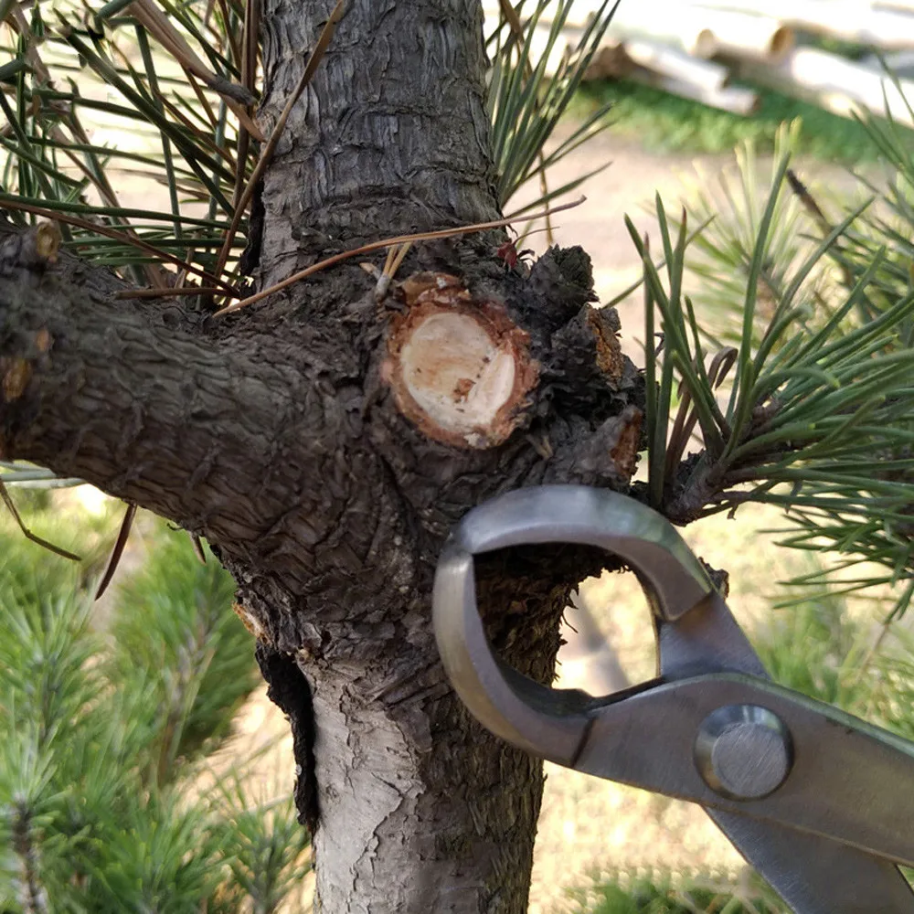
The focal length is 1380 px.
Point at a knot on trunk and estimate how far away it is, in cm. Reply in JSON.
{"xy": [458, 363], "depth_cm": 16.9}
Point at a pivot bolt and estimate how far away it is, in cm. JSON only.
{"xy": [743, 751], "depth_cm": 17.0}
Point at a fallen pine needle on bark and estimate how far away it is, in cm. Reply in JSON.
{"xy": [377, 246], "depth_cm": 17.2}
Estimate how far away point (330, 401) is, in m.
0.164
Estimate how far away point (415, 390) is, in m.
0.167
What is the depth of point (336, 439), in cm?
16.3
